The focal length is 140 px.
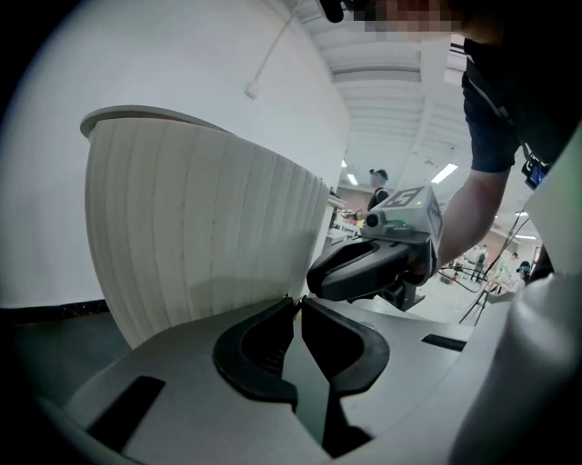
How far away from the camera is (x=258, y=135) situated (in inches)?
31.05

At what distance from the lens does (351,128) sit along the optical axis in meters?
2.351

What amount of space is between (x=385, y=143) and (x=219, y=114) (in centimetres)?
336.4

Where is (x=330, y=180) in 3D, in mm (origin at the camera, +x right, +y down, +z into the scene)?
(574, -801, 2027)

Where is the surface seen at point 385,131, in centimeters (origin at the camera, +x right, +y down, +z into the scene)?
(178.5, -196.9, 204.3)

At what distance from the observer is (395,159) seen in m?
2.887

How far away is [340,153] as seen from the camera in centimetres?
208.3

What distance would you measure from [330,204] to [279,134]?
700mm

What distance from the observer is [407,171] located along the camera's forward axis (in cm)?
312.6

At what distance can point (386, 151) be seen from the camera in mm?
2701

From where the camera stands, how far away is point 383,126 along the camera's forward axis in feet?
6.356

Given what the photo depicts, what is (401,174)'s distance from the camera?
3535 mm

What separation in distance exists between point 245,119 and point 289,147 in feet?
1.544

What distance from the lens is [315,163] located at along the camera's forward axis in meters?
1.494

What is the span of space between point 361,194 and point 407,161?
2.910 m

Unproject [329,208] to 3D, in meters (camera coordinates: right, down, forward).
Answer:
(0.208, -0.135, 0.776)
